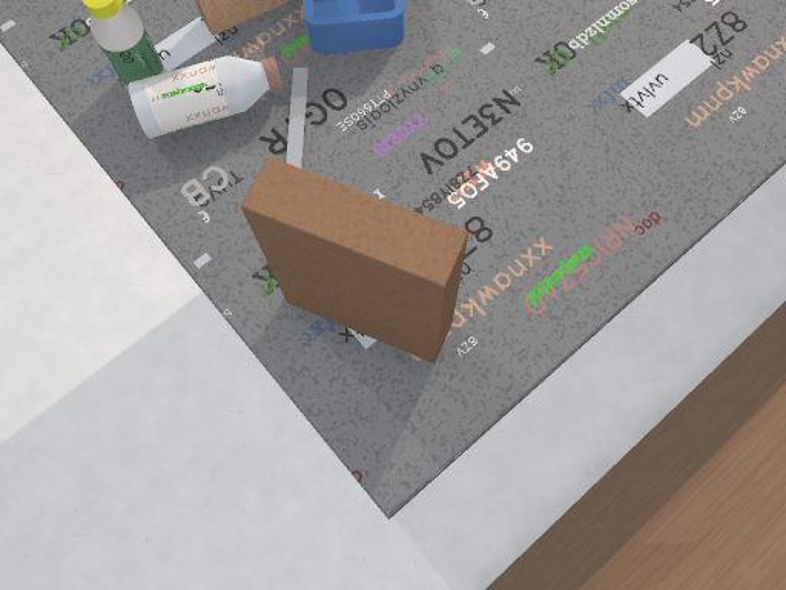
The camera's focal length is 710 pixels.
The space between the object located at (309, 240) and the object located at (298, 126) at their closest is 2.9 inches.
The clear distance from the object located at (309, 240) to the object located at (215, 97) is 6.6 inches.
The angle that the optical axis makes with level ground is 70 degrees.
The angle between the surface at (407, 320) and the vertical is 0 degrees.
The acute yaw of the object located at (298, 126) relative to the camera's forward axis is 4 degrees.
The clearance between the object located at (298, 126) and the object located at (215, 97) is 0.5 inches.
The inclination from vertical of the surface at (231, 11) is 0 degrees.
